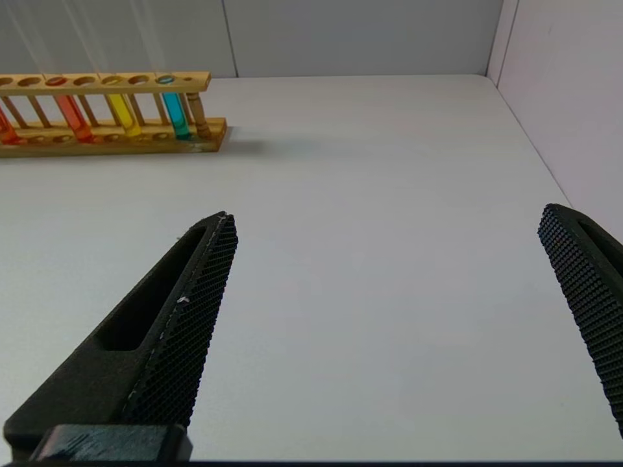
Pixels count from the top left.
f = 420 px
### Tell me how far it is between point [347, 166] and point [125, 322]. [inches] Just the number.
17.3

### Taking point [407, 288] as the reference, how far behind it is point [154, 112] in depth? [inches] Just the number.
10.5

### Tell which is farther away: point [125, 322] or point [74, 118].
point [74, 118]

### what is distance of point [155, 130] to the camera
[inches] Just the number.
21.7

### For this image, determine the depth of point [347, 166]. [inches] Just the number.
19.8

